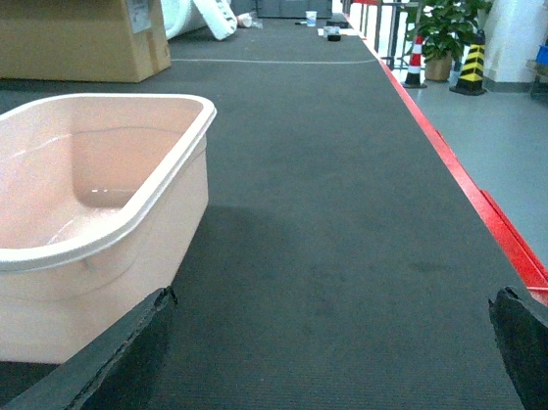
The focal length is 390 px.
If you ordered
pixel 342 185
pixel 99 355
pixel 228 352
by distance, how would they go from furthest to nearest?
pixel 342 185
pixel 228 352
pixel 99 355

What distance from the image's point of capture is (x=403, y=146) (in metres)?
0.764

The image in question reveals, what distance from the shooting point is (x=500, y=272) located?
42.7 cm

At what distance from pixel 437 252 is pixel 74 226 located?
46.0 cm

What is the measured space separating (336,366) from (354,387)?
0.024m

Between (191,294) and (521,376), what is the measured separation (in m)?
0.362

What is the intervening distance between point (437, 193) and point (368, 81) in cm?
71.9

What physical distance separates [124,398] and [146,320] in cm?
1.6

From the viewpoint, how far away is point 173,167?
337 mm

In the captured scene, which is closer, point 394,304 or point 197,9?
point 394,304

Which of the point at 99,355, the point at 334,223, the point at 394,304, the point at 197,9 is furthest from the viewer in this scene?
the point at 197,9

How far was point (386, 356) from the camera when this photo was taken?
1.114 feet

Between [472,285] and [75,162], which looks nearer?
[472,285]

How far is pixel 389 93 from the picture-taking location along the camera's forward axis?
1.095 metres

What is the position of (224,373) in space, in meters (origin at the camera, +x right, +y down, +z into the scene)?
(-0.042, 0.143, 0.333)

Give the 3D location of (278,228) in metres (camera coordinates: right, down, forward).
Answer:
(0.007, 0.031, 0.517)

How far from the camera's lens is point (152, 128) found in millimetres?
525

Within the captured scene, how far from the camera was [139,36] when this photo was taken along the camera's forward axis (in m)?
1.198

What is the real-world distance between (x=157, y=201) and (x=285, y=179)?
1.074 feet

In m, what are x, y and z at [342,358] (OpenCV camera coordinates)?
(0.060, 0.136, 0.339)

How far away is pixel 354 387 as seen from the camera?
0.316 metres

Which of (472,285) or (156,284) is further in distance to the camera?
(472,285)

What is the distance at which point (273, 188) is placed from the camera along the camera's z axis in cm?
61.6
